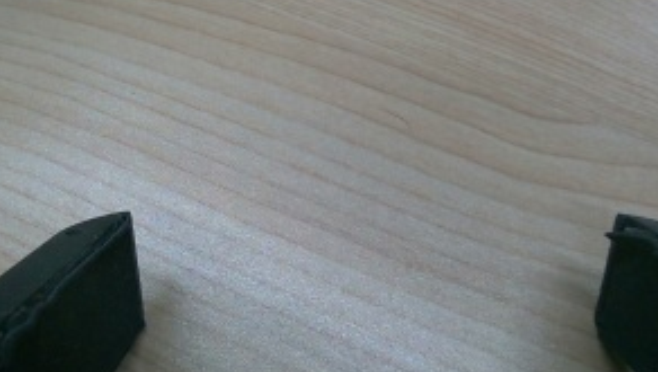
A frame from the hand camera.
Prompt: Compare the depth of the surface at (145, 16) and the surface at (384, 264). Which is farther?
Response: surface at (145, 16)

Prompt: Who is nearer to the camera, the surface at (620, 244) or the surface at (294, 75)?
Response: surface at (620, 244)

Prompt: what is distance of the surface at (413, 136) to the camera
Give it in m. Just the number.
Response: 0.117

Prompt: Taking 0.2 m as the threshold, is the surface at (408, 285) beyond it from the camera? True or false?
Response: False.

